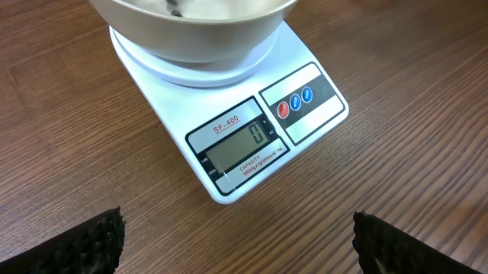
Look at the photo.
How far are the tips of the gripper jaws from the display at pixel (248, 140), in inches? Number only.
4.3

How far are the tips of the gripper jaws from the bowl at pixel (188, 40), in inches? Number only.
4.1

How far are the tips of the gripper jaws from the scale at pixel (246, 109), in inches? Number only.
4.9

